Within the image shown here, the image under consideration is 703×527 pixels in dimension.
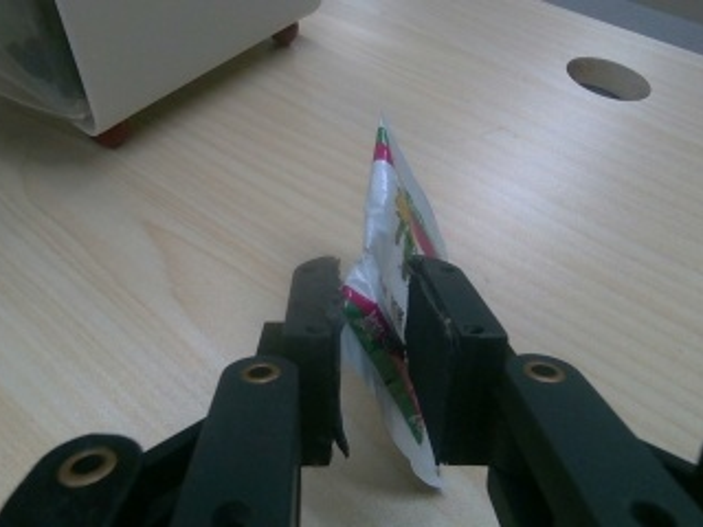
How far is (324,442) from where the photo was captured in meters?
0.078

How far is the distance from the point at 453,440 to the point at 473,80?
23.8 centimetres

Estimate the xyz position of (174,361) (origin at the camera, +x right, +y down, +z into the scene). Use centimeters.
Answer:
(-5.4, 3.0, 14.3)

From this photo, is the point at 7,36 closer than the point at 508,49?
Yes

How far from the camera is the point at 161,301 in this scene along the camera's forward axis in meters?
0.155

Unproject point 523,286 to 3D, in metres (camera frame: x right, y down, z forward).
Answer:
(0.063, 0.009, 0.179)

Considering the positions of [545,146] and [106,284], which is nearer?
[106,284]

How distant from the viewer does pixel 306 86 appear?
9.72 inches

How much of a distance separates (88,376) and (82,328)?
1.8cm

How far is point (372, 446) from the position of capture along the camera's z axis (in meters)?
0.134

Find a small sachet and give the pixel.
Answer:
[392, 240]

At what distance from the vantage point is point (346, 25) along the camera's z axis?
0.297 m

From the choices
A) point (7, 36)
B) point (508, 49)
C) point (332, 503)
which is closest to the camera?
point (332, 503)

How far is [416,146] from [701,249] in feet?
0.417

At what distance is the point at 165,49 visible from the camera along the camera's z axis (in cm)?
18.6

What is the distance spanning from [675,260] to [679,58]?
20.1cm

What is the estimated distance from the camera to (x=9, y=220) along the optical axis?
16.9 cm

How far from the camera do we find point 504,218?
20.1cm
